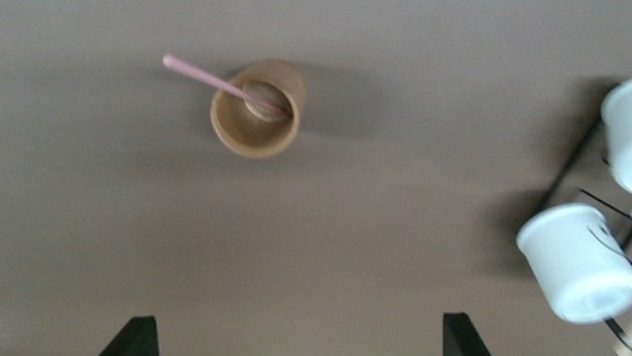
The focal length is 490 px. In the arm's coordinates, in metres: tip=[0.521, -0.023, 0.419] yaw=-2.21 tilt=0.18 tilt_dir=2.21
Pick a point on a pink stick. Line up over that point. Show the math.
Pink stick: at (201, 75)
Going straight down, the gripper lands at: (339, 91)
Offset right in the picture ≈ -0.110 m
Offset up in the picture ≈ 0.044 m
Picture right, in the arm's axes = (cos(yaw), sin(yaw)) = (cos(-2.21), sin(-2.21)) = (-0.597, -0.803)
Picture up, in the arm's axes = (-sin(yaw), cos(yaw)) = (0.803, -0.597)
Move = offset right × picture right + offset up × picture up = -0.110 × (-0.597, -0.803) + 0.044 × (0.803, -0.597) = (0.101, 0.062) m
New position = tip + move = (0.521, -0.023) + (0.101, 0.062) = (0.622, 0.039) m
Distance to move = √(0.101² + 0.062²) = 0.119 m
Lined up already (within 0.02 m)? 0.119 ≥ 0.02, so no
